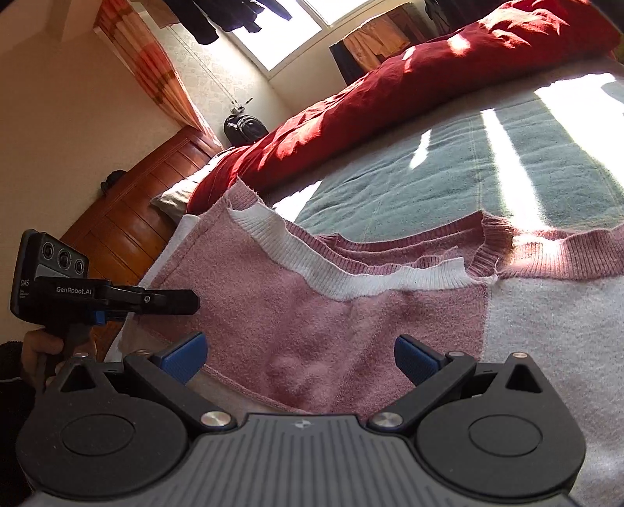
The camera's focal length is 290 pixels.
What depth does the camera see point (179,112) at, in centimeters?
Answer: That's 162.4 centimeters.
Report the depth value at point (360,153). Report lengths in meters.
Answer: Approximately 0.668 meters.
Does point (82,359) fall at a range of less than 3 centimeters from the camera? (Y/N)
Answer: N
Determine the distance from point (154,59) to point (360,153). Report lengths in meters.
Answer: 1.724 meters
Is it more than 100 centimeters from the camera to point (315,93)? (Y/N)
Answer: Y
